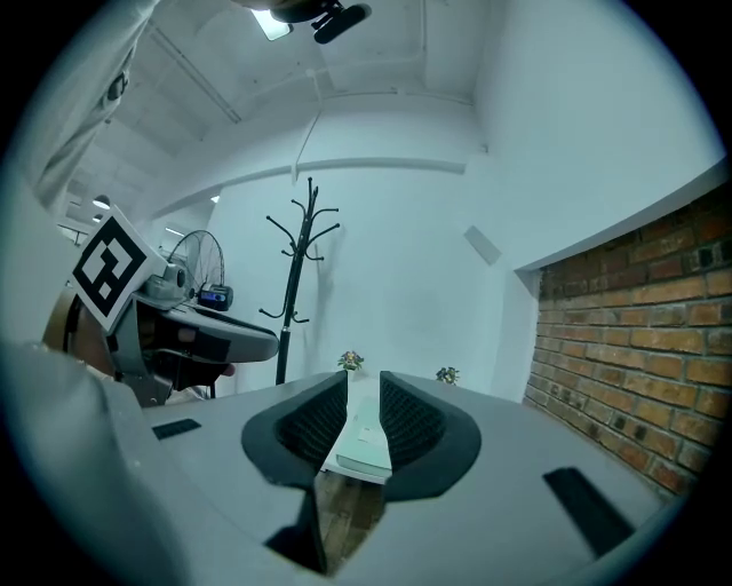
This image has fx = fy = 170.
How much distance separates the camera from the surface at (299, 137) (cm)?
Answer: The surface at (299, 137) sits about 122.7 cm away.
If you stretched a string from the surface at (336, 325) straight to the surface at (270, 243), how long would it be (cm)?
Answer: I'd say 78.5 cm.
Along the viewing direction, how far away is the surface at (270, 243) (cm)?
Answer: Looks like 115.7 cm.
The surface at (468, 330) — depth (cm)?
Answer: Approximately 84.0 cm.
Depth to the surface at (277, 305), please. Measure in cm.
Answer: Looks like 107.1 cm.
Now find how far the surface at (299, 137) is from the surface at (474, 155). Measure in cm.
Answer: Around 145.9 cm, point to point.
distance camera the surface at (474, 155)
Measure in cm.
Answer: It's about 81.9 cm away.
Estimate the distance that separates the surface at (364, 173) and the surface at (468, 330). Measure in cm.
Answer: roughly 122.1 cm
